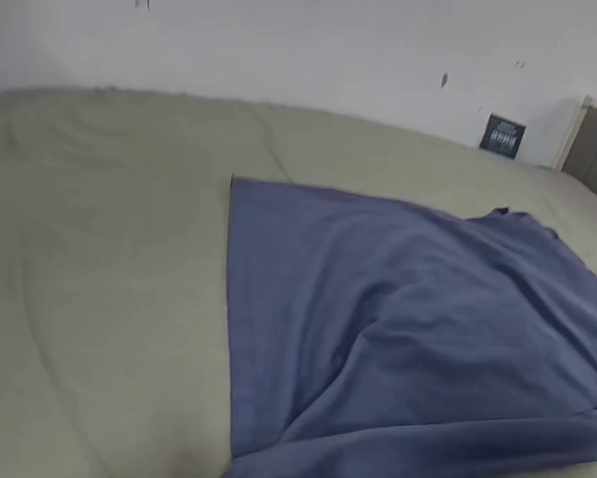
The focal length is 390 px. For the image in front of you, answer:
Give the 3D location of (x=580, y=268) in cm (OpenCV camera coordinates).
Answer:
(48.5, 3.2, 55.6)

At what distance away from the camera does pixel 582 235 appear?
0.764 m

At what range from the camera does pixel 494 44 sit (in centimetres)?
114.0

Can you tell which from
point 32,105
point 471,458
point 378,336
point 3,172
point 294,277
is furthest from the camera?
point 32,105

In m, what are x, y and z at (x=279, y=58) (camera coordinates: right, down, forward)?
(-0.057, -0.561, 1.134)

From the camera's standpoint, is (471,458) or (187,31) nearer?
(471,458)

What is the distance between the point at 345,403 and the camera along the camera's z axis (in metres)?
0.293

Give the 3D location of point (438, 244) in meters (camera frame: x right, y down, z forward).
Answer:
(0.200, 0.004, 0.537)

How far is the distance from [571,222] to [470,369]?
2.319ft

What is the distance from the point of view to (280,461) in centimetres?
23.1

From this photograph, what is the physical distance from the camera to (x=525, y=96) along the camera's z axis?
1.245m

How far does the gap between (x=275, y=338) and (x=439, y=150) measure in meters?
0.902

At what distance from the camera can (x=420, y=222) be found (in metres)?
0.584

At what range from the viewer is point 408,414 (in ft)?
0.962

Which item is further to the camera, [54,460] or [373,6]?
[373,6]

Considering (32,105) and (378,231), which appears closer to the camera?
(378,231)

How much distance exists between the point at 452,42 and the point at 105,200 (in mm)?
1167

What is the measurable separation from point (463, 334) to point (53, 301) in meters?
0.430

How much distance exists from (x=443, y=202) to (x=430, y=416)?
49.4 cm

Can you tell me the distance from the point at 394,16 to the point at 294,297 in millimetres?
1075

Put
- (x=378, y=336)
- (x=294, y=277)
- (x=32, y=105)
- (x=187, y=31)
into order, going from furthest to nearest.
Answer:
(x=187, y=31) → (x=32, y=105) → (x=294, y=277) → (x=378, y=336)

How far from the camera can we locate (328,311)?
15.14 inches

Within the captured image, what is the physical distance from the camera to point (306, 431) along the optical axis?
26.4 centimetres
